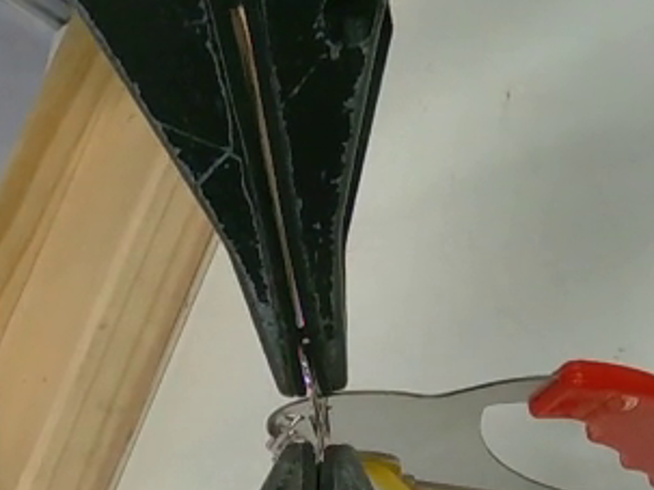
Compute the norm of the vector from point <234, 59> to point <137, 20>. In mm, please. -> 14 mm
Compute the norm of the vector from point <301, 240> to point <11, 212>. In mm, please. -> 572 mm
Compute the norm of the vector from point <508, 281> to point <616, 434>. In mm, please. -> 193 mm
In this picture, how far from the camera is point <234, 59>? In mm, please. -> 121 mm
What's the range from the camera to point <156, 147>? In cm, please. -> 60.7 cm
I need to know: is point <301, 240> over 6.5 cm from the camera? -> yes
